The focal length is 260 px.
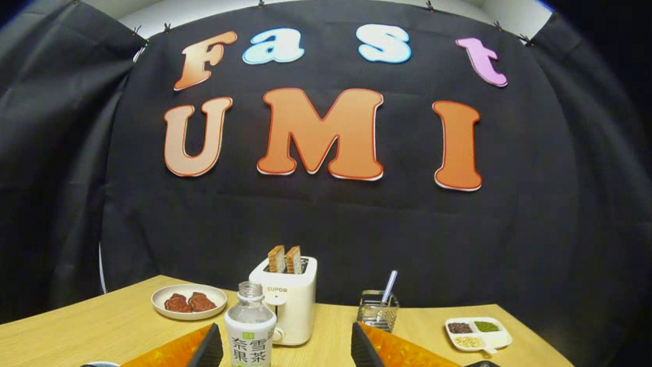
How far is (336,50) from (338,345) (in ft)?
2.89

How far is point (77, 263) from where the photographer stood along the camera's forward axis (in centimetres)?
59.4

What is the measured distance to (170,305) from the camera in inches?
16.60

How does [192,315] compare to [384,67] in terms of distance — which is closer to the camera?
[192,315]

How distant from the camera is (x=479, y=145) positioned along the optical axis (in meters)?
0.61

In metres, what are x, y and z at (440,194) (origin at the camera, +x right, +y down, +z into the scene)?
(0.289, 0.021, 0.604)

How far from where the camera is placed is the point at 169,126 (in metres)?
0.78

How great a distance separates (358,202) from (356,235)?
0.303 ft

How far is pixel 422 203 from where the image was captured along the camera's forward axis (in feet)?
1.99

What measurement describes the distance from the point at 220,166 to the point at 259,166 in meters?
0.13

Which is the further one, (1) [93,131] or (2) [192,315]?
(1) [93,131]

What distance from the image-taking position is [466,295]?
0.56 metres

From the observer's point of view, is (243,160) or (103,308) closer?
(103,308)

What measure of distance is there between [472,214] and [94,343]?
2.900 ft

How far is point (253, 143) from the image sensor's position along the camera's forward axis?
2.280 feet

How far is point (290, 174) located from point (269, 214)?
0.13 metres

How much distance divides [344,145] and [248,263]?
0.45m

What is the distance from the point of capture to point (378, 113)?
2.141 feet

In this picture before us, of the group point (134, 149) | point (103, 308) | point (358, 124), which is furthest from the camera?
point (134, 149)

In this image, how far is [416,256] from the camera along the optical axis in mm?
591

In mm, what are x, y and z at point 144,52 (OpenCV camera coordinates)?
(-878, -864, 916)

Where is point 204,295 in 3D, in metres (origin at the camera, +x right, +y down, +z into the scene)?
(-0.289, 0.304, 0.510)

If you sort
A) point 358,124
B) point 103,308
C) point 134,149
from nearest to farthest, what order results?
point 103,308 < point 358,124 < point 134,149
